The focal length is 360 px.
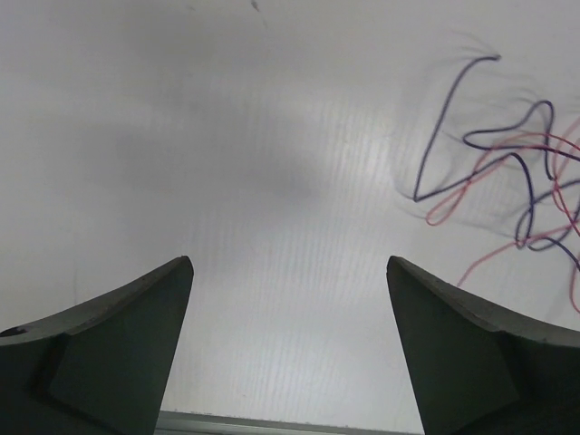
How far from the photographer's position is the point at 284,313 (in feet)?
0.806

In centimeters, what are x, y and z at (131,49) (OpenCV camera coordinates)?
(-8.0, -9.8, 19.0)

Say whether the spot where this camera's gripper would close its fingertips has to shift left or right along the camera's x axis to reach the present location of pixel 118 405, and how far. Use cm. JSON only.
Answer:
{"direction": "left", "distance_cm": 3.9}

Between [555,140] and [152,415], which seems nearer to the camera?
[152,415]

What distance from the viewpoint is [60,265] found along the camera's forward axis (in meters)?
0.228

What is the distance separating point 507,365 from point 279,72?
0.180 m

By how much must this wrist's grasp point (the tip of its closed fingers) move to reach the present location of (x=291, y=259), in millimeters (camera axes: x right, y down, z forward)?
(9, 3, 84)

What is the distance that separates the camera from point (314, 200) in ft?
0.726

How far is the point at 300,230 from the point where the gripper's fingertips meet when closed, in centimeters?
8.0

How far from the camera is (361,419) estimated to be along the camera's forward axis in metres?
0.278

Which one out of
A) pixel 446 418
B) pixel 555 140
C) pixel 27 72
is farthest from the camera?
pixel 555 140

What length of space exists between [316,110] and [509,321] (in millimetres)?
158

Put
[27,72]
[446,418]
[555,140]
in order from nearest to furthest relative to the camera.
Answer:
[446,418]
[27,72]
[555,140]

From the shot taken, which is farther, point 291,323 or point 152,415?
point 291,323

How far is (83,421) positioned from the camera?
7.6cm

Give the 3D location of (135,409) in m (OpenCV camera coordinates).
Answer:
(-0.040, 0.050, 0.099)

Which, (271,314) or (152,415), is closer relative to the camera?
(152,415)

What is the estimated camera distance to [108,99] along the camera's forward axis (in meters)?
0.198

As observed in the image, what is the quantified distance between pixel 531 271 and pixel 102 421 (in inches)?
10.77

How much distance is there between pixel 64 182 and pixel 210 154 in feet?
0.290

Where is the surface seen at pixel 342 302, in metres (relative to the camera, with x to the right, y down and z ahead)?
(0.043, 0.051, 0.245)

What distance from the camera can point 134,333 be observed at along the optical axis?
3.85 inches

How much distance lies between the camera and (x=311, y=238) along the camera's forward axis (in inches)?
9.02

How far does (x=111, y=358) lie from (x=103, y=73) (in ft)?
0.554

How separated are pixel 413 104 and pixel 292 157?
0.259 feet

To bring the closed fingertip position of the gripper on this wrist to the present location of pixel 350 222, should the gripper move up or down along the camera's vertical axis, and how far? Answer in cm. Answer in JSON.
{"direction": "up", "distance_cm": 2.1}

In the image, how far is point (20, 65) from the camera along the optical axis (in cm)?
19.1
